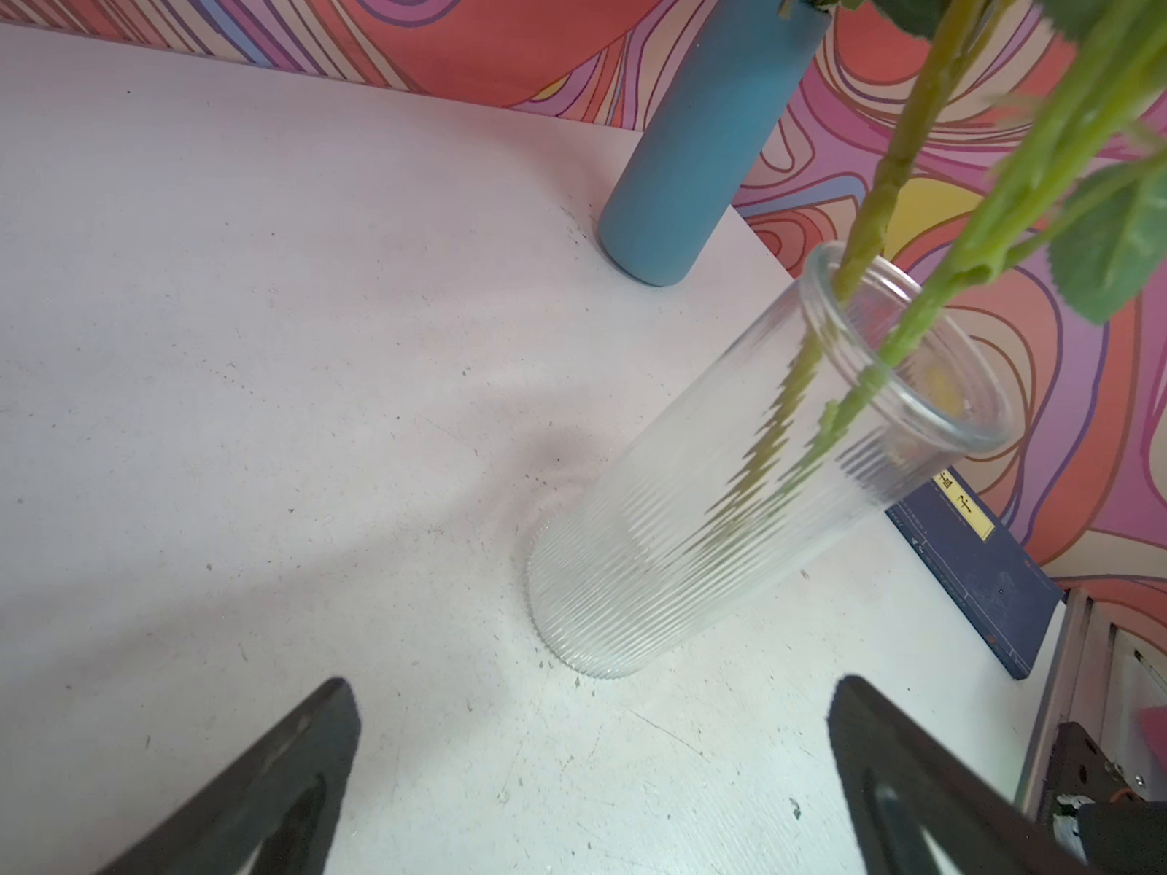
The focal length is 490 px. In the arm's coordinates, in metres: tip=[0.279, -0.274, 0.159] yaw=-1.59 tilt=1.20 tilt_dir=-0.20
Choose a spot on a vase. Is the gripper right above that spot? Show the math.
Vase: at (751, 52)
Going straight down, the gripper lands at: (429, 792)
Gap right in the image ≈ 0.096 m
Gap up in the image ≈ 0.370 m
Image right, in the arm's axes = (cos(yaw), sin(yaw)) = (cos(-1.59), sin(-1.59)) = (-0.019, -1.000)
Image up, in the arm's axes = (-sin(yaw), cos(yaw)) = (1.000, -0.019)
Move = gap right · image right + gap up · image up = 0.096 · (-0.019, -1.000) + 0.370 · (1.000, -0.019) = (0.368, -0.103) m
Goal = tip + move = (0.279, -0.274) + (0.368, -0.103) = (0.647, -0.377) m
Length of the move = √(0.368² + (-0.103)²) = 0.382 m
Lined up (within 0.02 m)? 0.382 ≥ 0.02, so no
